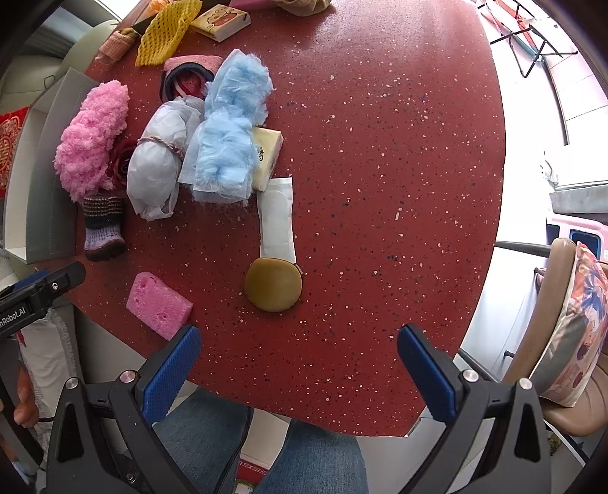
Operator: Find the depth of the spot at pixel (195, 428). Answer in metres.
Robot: 0.255
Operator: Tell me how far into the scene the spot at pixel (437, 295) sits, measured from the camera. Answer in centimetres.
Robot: 19.9
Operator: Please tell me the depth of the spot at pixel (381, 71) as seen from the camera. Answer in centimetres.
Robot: 17.9
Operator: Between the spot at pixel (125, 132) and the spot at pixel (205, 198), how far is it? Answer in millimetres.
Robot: 199
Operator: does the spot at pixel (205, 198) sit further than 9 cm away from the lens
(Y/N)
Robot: Y.
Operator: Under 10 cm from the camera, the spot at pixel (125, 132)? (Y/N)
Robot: N.
